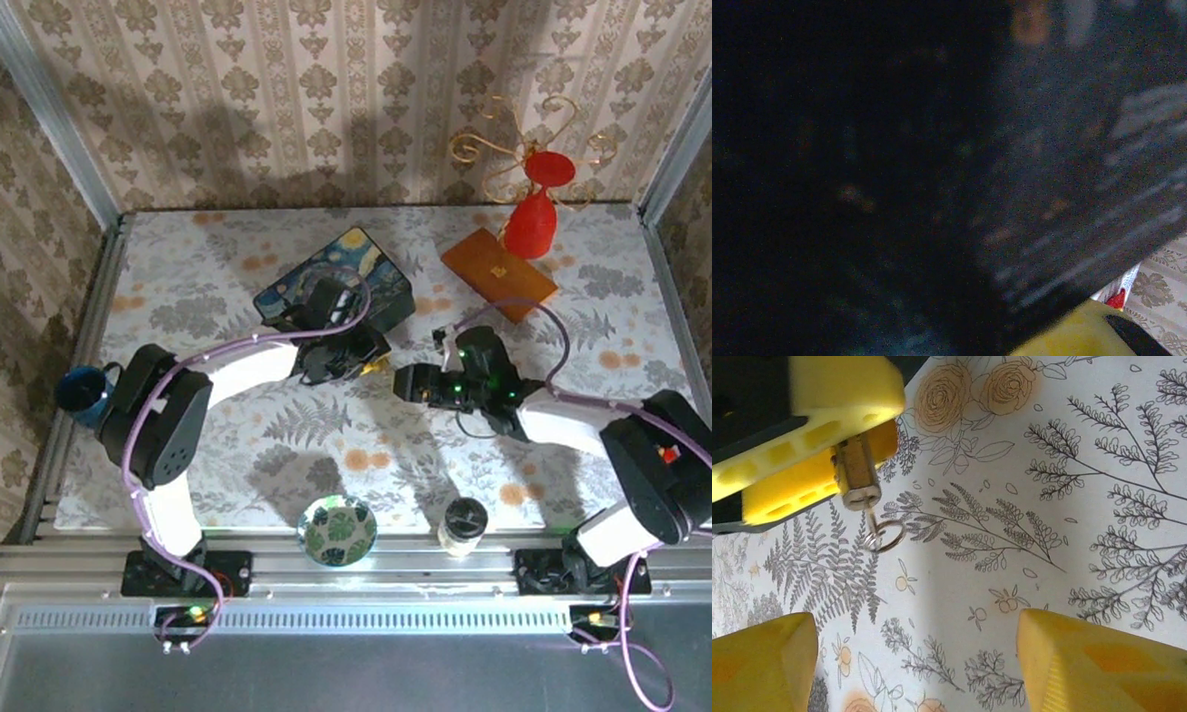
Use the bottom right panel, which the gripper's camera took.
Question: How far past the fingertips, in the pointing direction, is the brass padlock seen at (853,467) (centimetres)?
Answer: 2.7 centimetres

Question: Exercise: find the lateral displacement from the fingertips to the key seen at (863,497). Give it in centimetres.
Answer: 1.6 centimetres to the left

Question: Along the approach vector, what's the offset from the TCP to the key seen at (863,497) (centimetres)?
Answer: 2.7 centimetres

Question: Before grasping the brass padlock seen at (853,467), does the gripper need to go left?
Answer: yes

